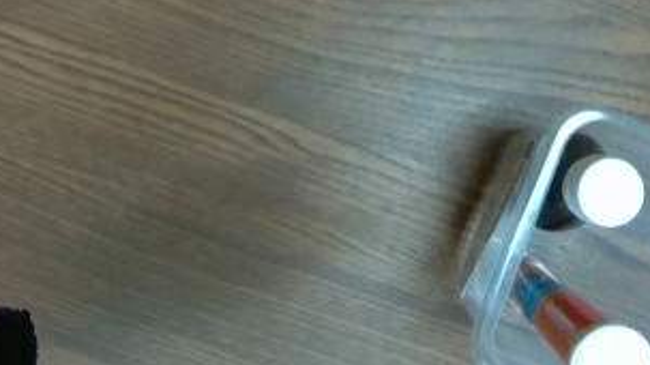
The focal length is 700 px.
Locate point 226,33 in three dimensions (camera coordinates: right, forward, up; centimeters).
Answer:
(-5.6, 39.4, 8.5)

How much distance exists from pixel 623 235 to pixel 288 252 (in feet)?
0.652

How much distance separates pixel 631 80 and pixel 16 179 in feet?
1.181

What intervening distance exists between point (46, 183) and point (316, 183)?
15.0cm

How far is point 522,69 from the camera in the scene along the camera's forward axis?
40.2cm

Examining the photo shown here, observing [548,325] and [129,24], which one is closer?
[548,325]

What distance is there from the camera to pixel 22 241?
1.316 feet

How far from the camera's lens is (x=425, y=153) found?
404 millimetres

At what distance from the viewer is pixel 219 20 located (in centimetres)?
39.3

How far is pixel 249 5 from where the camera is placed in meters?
0.393

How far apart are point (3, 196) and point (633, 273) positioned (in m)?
0.366

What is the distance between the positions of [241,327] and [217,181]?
0.275 ft

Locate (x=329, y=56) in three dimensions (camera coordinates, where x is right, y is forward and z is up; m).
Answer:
(0.003, 0.397, 0.073)

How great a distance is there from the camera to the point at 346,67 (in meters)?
0.398

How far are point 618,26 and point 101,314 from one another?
1.125 feet

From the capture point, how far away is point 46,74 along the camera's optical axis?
393 millimetres

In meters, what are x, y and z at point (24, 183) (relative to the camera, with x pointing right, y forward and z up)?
(-0.166, 0.398, 0.000)

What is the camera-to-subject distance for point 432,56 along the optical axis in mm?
399

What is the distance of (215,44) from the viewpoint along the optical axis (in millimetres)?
395

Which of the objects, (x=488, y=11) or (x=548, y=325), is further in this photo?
(x=488, y=11)
